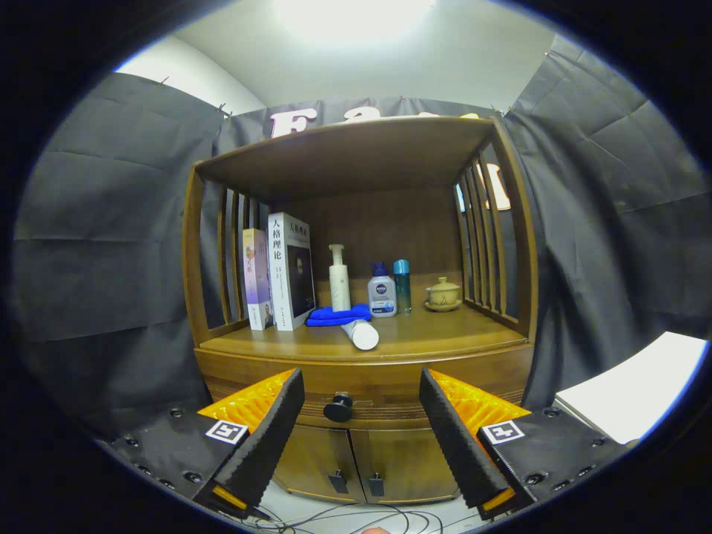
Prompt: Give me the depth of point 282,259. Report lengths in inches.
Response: roughly 18.4 inches

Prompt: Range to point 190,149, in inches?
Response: roughly 35.2 inches

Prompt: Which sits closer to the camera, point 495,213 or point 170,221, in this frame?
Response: point 495,213

